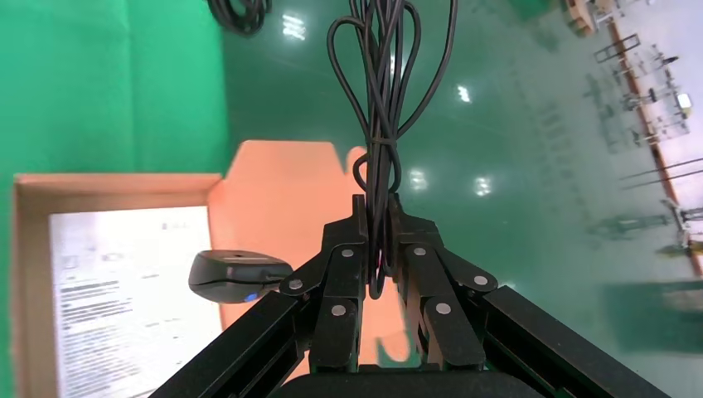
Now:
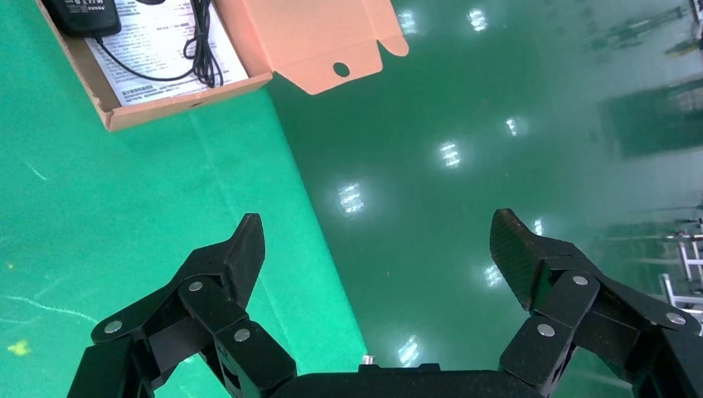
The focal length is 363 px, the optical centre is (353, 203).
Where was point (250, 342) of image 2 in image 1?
on the gripper
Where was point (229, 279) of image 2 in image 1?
on the gripper
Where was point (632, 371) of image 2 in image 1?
on the gripper
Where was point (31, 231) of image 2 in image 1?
out of view
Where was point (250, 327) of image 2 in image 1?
on the gripper
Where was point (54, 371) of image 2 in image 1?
out of view
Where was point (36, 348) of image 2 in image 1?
out of view
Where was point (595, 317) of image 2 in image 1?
on the gripper
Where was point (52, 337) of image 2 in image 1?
out of view
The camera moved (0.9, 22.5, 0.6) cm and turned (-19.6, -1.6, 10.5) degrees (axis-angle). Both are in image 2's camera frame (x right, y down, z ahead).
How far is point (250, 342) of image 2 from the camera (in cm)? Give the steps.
In image 1: it moves with the camera, so can't triangulate
Depth ~ 8.0 cm
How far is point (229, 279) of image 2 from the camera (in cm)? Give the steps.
In image 1: it moves with the camera, so can't triangulate
Depth ~ 11.1 cm
